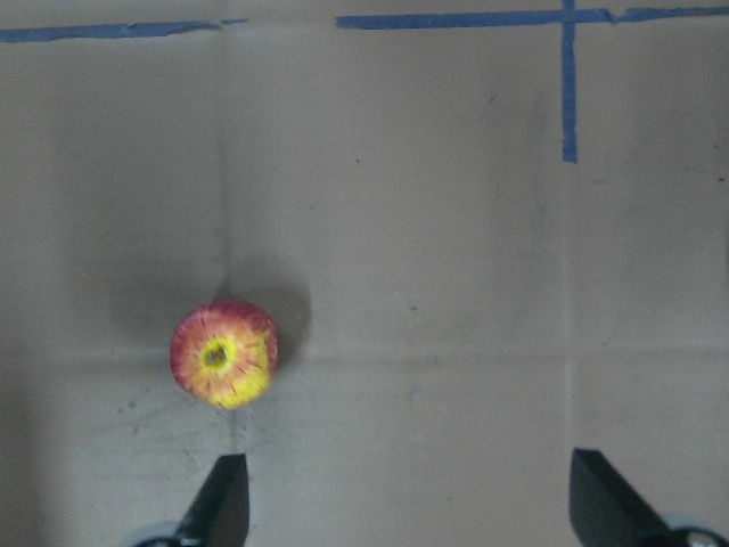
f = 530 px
What is the depth value of pixel x=318, y=64? Answer: about 37.6 centimeters
What is the depth value of pixel x=368, y=40? Answer: about 37.5 centimeters
What is the depth value of pixel x=490, y=188? Answer: about 37.8 centimeters
